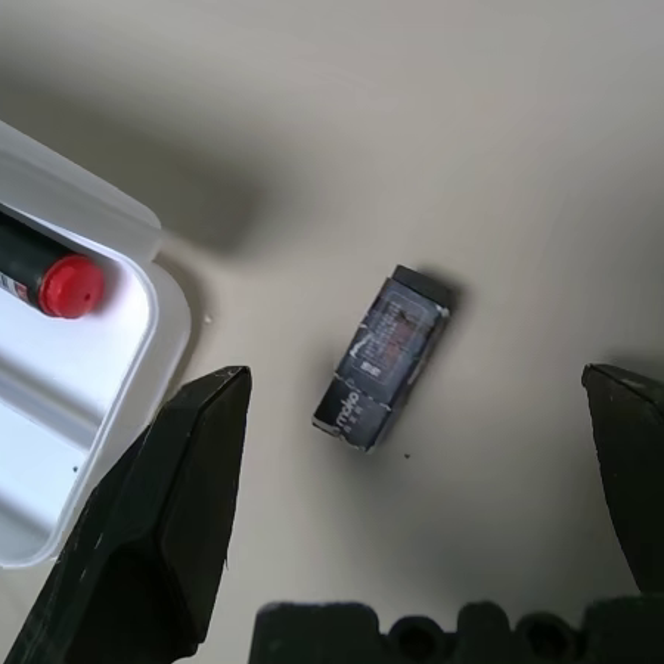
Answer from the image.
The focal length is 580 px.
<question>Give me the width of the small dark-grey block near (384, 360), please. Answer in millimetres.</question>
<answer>Roughly 18 mm</answer>
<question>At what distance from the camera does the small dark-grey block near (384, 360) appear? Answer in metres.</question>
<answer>Roughly 0.133 m</answer>
